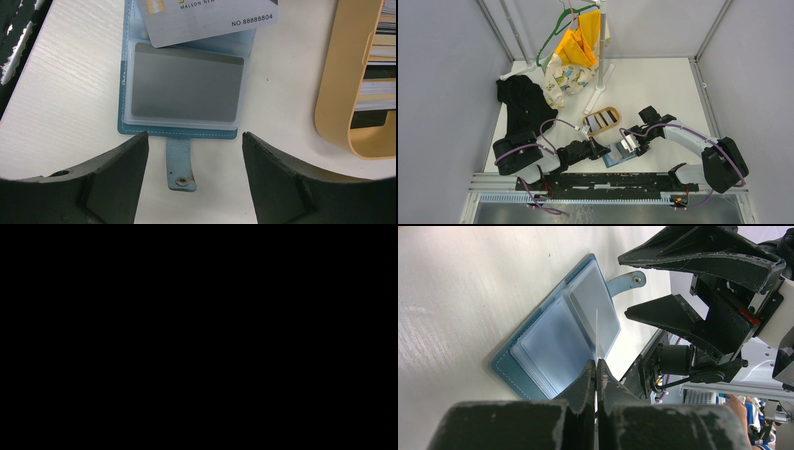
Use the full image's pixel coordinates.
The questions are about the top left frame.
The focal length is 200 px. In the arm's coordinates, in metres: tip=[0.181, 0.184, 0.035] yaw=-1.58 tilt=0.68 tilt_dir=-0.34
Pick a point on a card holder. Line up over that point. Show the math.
Card holder: pixel (181, 156)
Where the gripper would land: (189, 128)
Offset right in the picture ≈ -0.007 m
Offset up in the picture ≈ -0.026 m
Picture right, in the arm's axes = (cos(yaw), sin(yaw)) = (cos(-1.58), sin(-1.58)) = (-0.009, -1.000)
Picture up, in the arm's axes = (-sin(yaw), cos(yaw)) = (1.000, -0.009)
Move = offset right * picture right + offset up * picture up = -0.007 * (-0.009, -1.000) + (-0.026) * (1.000, -0.009) = (-0.026, 0.007) m
New position = tip + move = (0.181, 0.184) + (-0.026, 0.007) = (0.155, 0.191) m
Length of the move = sqrt((-0.026)^2 + 0.007^2) = 0.027 m
Lined up to begin with (within 0.02 m)? 0.027 >= 0.02, so no
